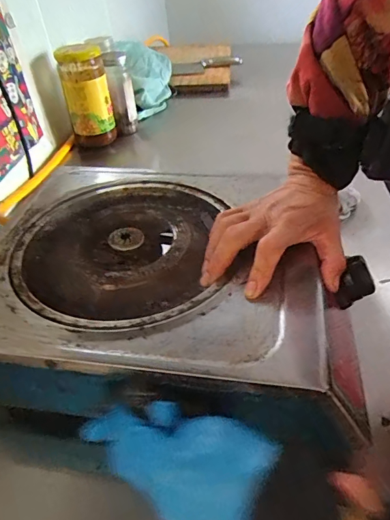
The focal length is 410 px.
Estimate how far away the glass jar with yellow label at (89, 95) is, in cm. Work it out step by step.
Edge pixels: (75, 44), (99, 147)
Real size ≈ 20.7 cm
Size in pixels = √((99 − 75)² + (147 − 44)²) = 106 px
Depth = focal length × real size / size in pixels = 410 × 20.7 / 106 = 80.1 cm
